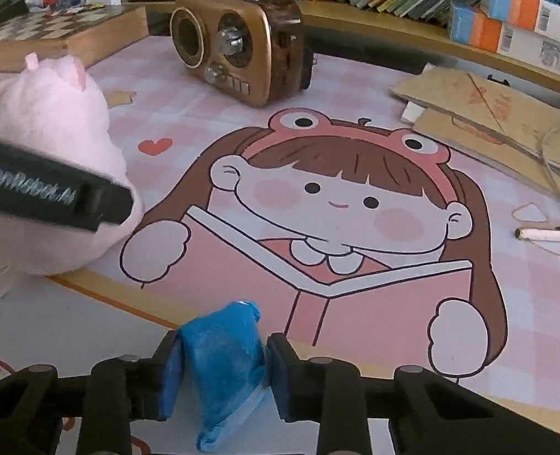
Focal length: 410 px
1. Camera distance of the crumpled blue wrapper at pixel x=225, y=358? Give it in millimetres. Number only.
123
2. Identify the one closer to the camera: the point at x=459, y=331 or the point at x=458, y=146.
point at x=459, y=331
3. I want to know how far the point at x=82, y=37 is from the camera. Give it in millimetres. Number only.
384
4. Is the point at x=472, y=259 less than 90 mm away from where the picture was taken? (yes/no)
No
